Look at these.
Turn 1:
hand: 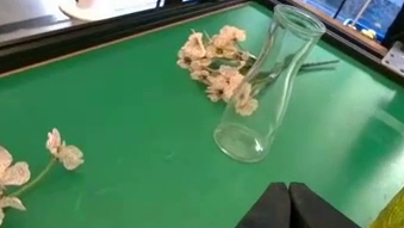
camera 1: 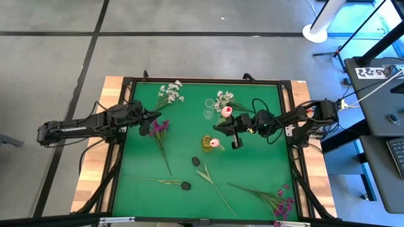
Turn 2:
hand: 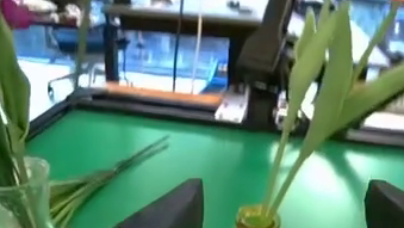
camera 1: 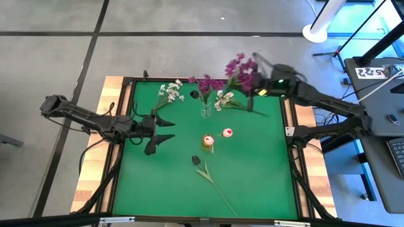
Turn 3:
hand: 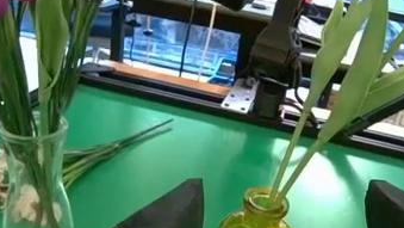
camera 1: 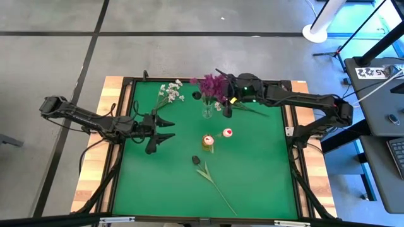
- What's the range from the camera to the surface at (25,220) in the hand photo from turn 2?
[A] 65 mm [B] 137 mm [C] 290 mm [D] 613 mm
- [C] 290 mm
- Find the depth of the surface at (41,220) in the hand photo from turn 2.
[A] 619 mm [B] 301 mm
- [B] 301 mm
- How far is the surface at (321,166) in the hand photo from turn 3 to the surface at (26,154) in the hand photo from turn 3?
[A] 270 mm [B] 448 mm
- [B] 448 mm
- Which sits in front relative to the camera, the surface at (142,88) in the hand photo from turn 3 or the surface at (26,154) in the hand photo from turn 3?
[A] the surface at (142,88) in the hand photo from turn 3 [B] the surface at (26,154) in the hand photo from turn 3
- [B] the surface at (26,154) in the hand photo from turn 3
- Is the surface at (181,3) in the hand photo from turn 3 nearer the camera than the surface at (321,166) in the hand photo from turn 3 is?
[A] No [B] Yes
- [A] No
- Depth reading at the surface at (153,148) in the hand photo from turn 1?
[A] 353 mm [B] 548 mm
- [A] 353 mm
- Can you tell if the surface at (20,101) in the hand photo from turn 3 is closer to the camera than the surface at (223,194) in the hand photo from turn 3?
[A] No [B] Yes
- [B] Yes
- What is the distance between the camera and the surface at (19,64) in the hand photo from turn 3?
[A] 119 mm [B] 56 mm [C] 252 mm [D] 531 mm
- [C] 252 mm
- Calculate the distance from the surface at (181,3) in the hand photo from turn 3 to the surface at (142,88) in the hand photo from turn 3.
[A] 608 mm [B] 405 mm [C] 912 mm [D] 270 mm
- [B] 405 mm
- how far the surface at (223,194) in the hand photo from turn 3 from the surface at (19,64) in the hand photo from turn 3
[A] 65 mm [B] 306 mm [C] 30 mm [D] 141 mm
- [B] 306 mm
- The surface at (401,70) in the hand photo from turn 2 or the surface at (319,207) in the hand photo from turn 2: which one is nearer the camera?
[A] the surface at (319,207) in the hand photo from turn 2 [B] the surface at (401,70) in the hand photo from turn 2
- [B] the surface at (401,70) in the hand photo from turn 2
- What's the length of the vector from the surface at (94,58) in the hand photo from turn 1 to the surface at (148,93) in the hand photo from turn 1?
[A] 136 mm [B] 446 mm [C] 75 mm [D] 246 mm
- [C] 75 mm
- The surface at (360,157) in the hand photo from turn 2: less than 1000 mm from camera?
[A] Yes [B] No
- [A] Yes
